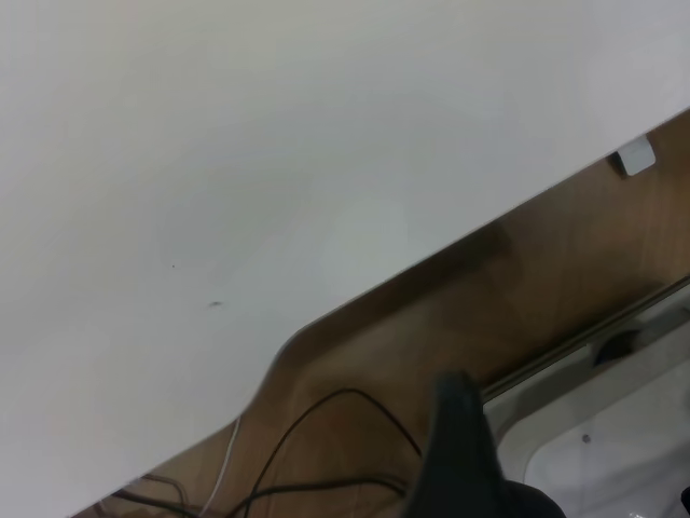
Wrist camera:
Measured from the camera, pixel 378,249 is 37.2 cm away.
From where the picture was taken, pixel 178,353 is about 36.0 cm away.
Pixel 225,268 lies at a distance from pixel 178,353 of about 5.3 cm.
